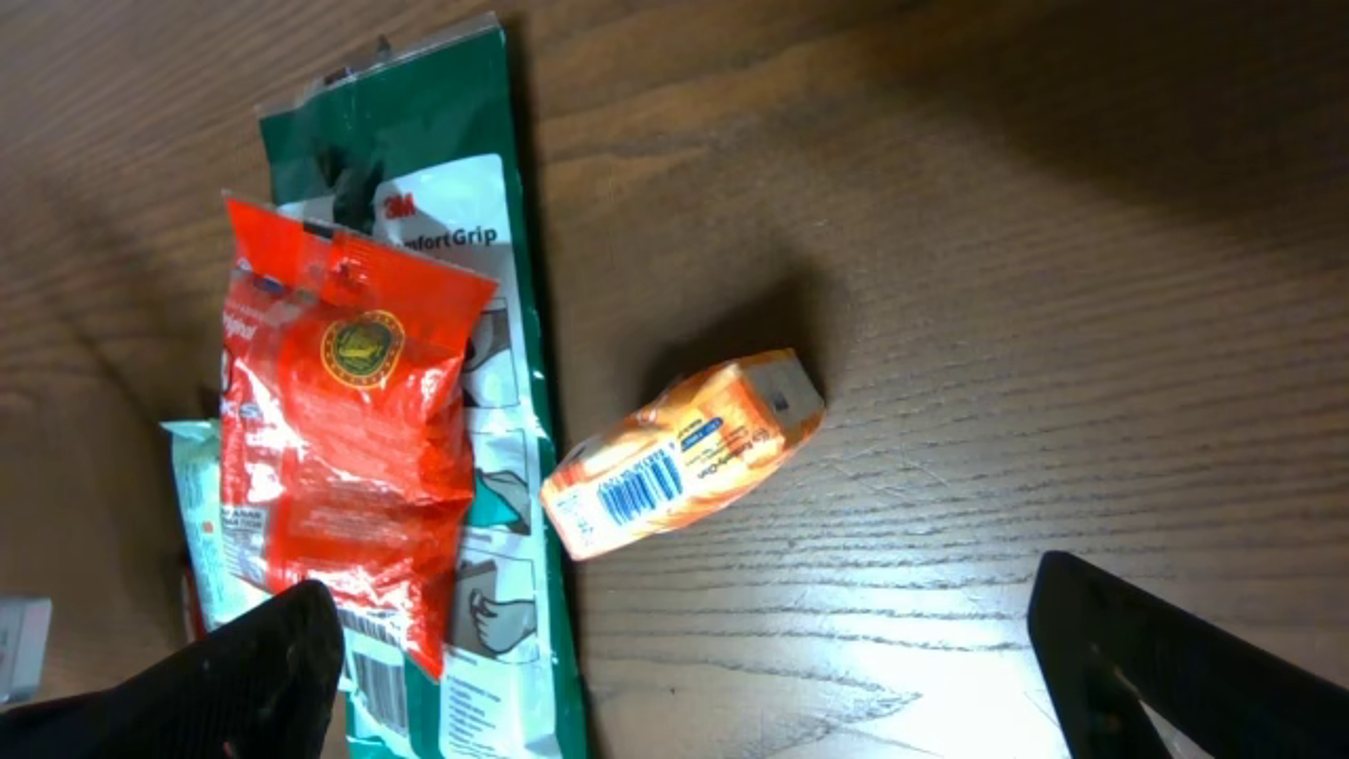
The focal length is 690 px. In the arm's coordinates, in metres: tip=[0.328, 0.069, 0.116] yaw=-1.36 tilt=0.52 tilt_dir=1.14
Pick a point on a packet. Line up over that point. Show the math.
Packet: at (654, 475)
Spot straight below the gripper: (841, 444)
Gap right in the picture ≈ -0.038 m
Gap up in the picture ≈ -0.001 m
Picture right, in the arm's axes = (cos(yaw), sin(yaw)) = (cos(-1.36), sin(-1.36)) = (0.209, -0.978)
Picture up, in the arm's axes = (-sin(yaw), cos(yaw)) = (0.978, 0.209)
Move = gap right × picture right + gap up × picture up = -0.038 × (0.209, -0.978) + (-0.001) × (0.978, 0.209) = (-0.009, 0.037) m
New position = tip + move = (0.328, 0.069) + (-0.009, 0.037) = (0.319, 0.106) m
Length of the move = √((-0.009)² + 0.037²) = 0.038 m
Lined up to begin with (within 0.02 m)? 0.038 ≥ 0.02, so no
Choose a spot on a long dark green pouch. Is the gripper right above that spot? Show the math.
Long dark green pouch: at (390, 146)
Spot straight below the gripper: (841, 444)
Gap right in the picture ≈ -0.167 m
Gap up in the picture ≈ 0.099 m
Picture right, in the arm's axes = (cos(yaw), sin(yaw)) = (cos(-1.36), sin(-1.36)) = (0.209, -0.978)
Picture up, in the arm's axes = (-sin(yaw), cos(yaw)) = (0.978, 0.209)
Move = gap right × picture right + gap up × picture up = -0.167 × (0.209, -0.978) + 0.099 × (0.978, 0.209) = (0.062, 0.184) m
New position = tip + move = (0.328, 0.069) + (0.062, 0.184) = (0.390, 0.253) m
Length of the move = √(0.062² + 0.184²) = 0.194 m
Lined up (within 0.02 m)? 0.194 ≥ 0.02, so no
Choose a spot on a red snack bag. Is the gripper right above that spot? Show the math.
Red snack bag: at (353, 313)
Spot straight below the gripper: (841, 444)
Gap right in the picture ≈ -0.150 m
Gap up in the picture ≈ 0.038 m
Picture right, in the arm's axes = (cos(yaw), sin(yaw)) = (cos(-1.36), sin(-1.36)) = (0.209, -0.978)
Picture up, in the arm's axes = (-sin(yaw), cos(yaw)) = (0.978, 0.209)
Move = gap right × picture right + gap up × picture up = -0.150 × (0.209, -0.978) + 0.038 × (0.978, 0.209) = (0.006, 0.155) m
New position = tip + move = (0.328, 0.069) + (0.006, 0.155) = (0.334, 0.224) m
Length of the move = √(0.006² + 0.155²) = 0.155 m
Lined up (within 0.02 m)? 0.155 ≥ 0.02, so no
